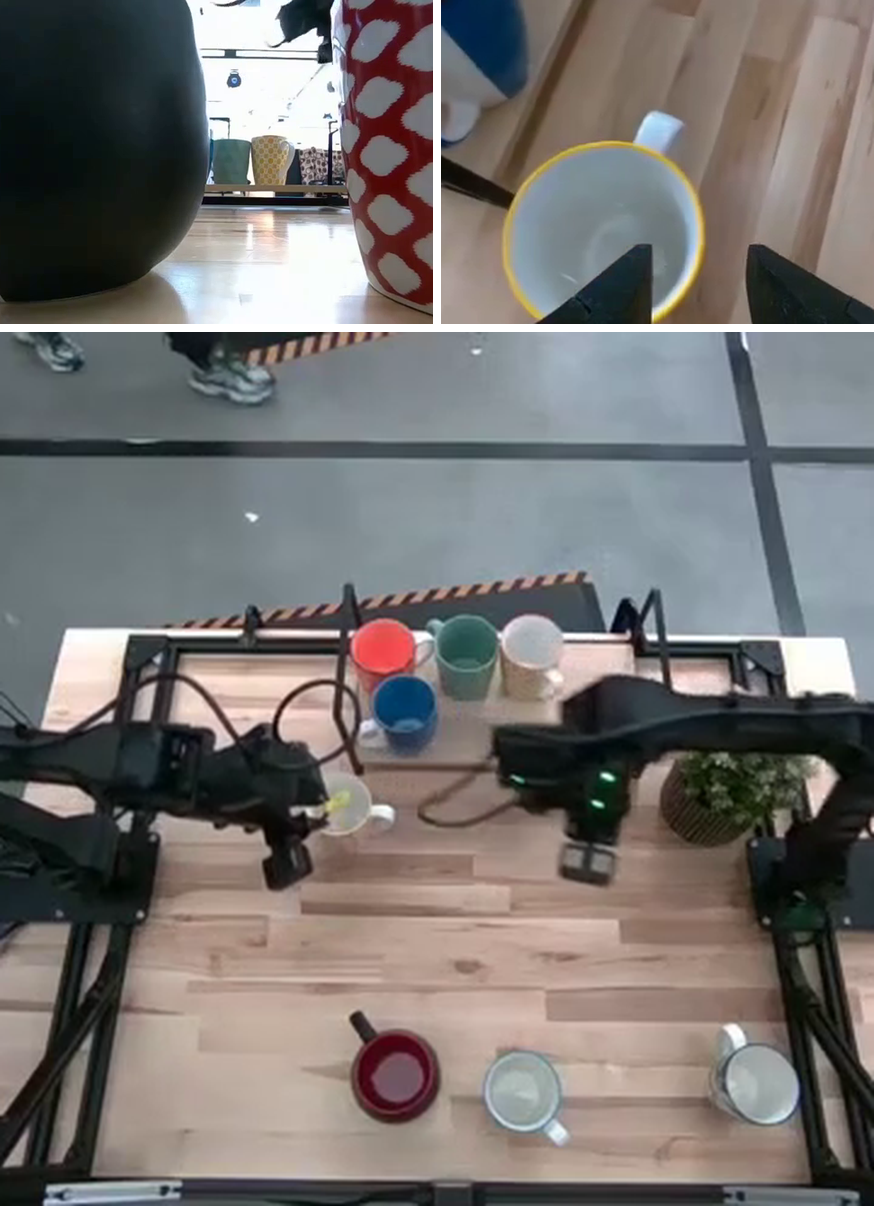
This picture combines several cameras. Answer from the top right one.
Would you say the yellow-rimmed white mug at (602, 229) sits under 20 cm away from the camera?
No

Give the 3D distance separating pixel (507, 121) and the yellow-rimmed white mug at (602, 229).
Roughly 9.0 cm

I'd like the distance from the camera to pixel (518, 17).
Roughly 24.0 cm

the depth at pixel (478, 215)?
Roughly 29.1 cm

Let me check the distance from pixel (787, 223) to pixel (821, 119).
Roughly 8.2 cm

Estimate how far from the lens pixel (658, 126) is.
Roughly 20.4 cm

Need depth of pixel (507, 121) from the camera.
Roughly 26.4 cm

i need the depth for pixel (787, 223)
Roughly 27.9 cm

